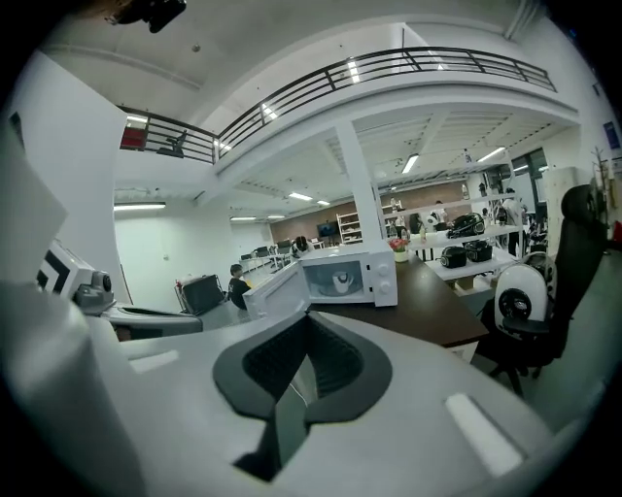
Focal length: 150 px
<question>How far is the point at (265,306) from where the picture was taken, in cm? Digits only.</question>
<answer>41</answer>
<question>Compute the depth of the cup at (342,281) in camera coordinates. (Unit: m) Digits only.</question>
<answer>0.66</answer>
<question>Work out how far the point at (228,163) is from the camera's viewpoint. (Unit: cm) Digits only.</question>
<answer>211</answer>
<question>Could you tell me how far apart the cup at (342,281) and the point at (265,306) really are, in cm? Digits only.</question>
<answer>38</answer>
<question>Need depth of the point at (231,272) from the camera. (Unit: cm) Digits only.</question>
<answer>257</answer>
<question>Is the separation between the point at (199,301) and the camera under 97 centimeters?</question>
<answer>No</answer>
